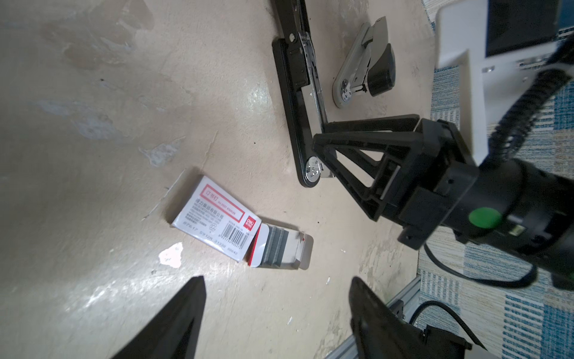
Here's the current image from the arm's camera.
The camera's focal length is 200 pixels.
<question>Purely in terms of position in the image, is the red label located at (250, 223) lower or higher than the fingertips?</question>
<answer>Higher</answer>
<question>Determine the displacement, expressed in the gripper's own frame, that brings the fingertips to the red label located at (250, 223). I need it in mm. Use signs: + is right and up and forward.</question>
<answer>-21, -31, 81</answer>
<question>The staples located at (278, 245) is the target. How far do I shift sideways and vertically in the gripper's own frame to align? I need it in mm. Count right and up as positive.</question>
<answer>5, -71</answer>
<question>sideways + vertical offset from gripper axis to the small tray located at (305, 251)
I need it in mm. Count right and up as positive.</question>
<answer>38, -96</answer>
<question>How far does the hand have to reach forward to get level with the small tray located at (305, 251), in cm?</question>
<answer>11.1</answer>
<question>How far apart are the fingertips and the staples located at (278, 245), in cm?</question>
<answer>11.9</answer>
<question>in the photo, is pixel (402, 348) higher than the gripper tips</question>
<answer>No</answer>
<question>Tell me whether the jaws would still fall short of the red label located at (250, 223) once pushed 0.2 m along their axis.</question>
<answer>No</answer>
